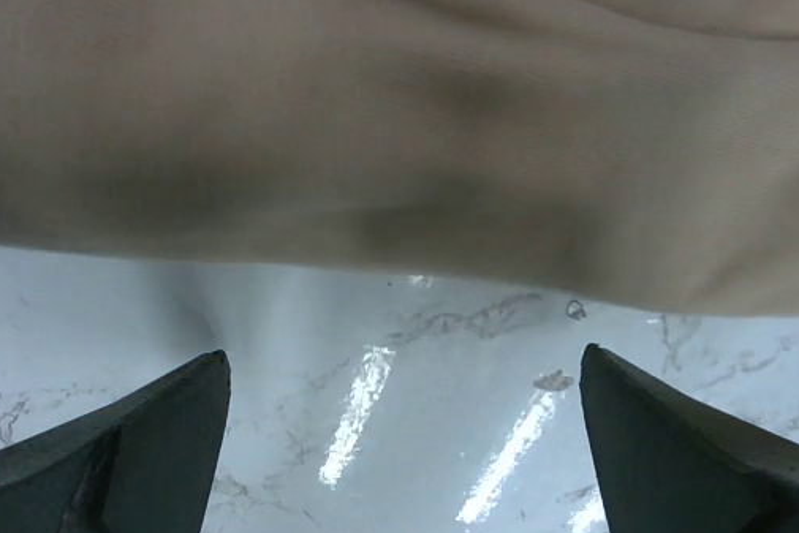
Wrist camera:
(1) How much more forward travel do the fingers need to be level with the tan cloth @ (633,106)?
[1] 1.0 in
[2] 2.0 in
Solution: 1
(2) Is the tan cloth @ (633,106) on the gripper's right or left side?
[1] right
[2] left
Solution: 1
